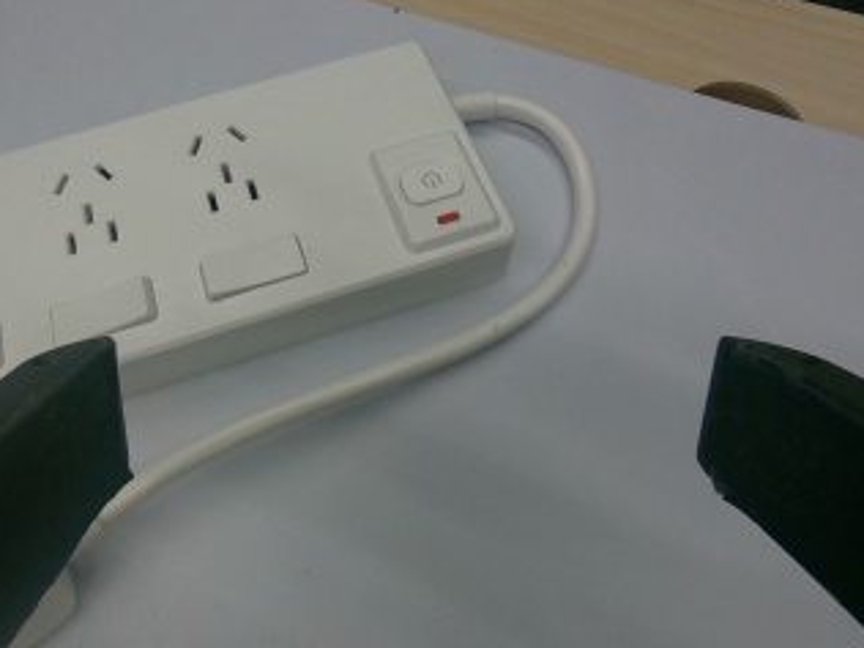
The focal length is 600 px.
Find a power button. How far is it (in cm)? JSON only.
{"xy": [430, 181], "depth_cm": 17.8}
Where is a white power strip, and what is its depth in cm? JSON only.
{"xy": [211, 231], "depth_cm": 17.8}
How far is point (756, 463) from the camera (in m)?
0.08
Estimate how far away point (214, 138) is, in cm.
19.3
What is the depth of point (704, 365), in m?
0.18
